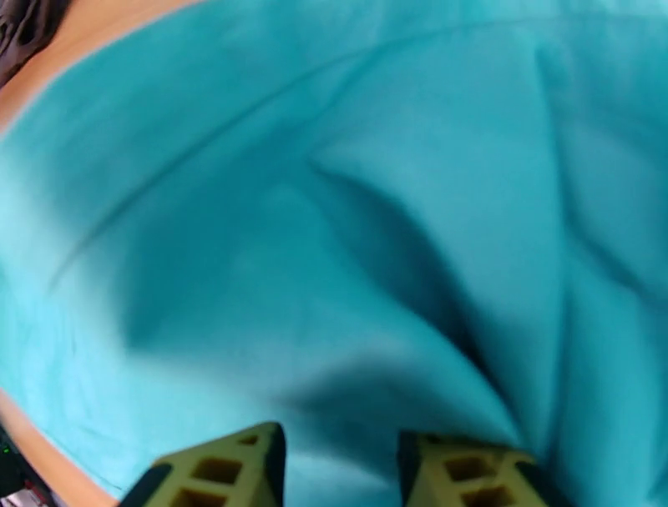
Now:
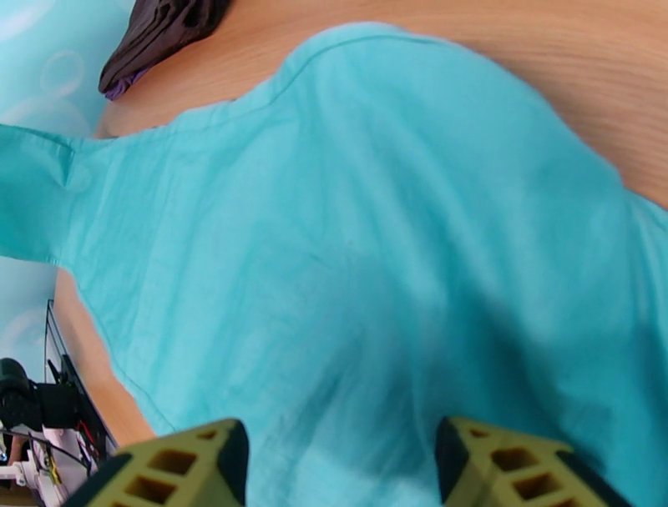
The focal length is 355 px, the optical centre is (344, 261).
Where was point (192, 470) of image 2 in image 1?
on the gripper
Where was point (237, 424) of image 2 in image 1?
on the gripper
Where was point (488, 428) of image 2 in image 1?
on the gripper
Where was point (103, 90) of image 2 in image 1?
out of view
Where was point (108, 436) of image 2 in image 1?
[53, 493]
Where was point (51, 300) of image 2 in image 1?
out of view
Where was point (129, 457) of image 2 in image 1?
on the gripper
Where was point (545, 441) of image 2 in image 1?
on the gripper
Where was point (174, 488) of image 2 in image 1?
on the gripper
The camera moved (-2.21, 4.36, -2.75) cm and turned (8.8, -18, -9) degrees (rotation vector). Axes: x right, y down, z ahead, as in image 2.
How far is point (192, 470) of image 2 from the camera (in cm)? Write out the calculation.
Match in image 1: it moves with the camera, so can't triangulate
Depth: about 6.0 cm
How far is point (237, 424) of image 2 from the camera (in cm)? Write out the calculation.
Match in image 1: it moves with the camera, so can't triangulate
Depth: about 8.3 cm
